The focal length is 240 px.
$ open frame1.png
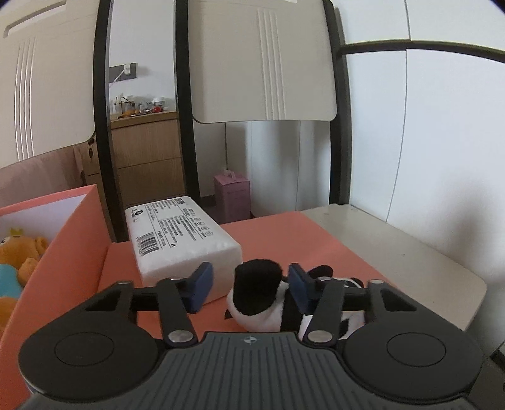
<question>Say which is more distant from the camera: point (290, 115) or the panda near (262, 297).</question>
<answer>Point (290, 115) lies farther out.</answer>
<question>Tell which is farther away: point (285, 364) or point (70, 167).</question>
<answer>That would be point (70, 167).</answer>
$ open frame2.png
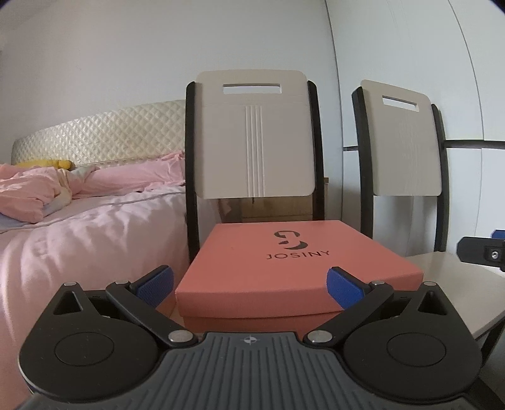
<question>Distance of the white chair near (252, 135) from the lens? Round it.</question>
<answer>56 cm or so.</answer>
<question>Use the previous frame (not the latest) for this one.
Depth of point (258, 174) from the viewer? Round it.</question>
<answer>99 cm, roughly.</answer>
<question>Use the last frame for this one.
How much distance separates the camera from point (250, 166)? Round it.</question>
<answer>56 cm or so.</answer>
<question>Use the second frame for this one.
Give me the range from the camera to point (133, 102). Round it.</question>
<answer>Roughly 129 cm from the viewpoint.</answer>
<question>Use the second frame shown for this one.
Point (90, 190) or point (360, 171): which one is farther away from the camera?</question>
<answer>Probably point (90, 190).</answer>
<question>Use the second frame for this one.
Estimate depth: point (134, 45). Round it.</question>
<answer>Estimated at 122 cm.</answer>
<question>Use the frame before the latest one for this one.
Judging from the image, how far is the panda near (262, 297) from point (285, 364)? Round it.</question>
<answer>Around 10 cm.</answer>
